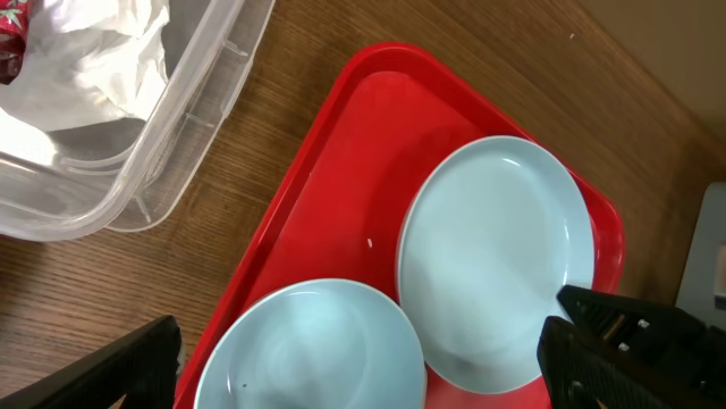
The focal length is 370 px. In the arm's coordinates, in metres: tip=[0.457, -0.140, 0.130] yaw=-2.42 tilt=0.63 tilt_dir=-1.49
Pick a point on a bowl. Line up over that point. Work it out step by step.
Bowl: at (495, 242)
Where the gripper would land: (270, 268)
Offset right in the picture ≈ 0.174 m
Offset up in the picture ≈ 0.013 m
Picture right, in the arm's axes = (cos(yaw), sin(yaw)) = (cos(-2.42), sin(-2.42)) = (-0.751, -0.661)
Picture up, in the arm's axes = (-sin(yaw), cos(yaw)) = (0.661, -0.751)
Move = offset right * picture right + offset up * picture up = 0.174 * (-0.751, -0.661) + 0.013 * (0.661, -0.751) = (-0.122, -0.125) m
Target = tip + move = (0.457, -0.140) + (-0.122, -0.125) = (0.335, -0.265) m
Distance to move = sqrt((-0.122)^2 + (-0.125)^2) = 0.175 m
Lined up to begin with (within 0.02 m)? 0.175 >= 0.02, so no
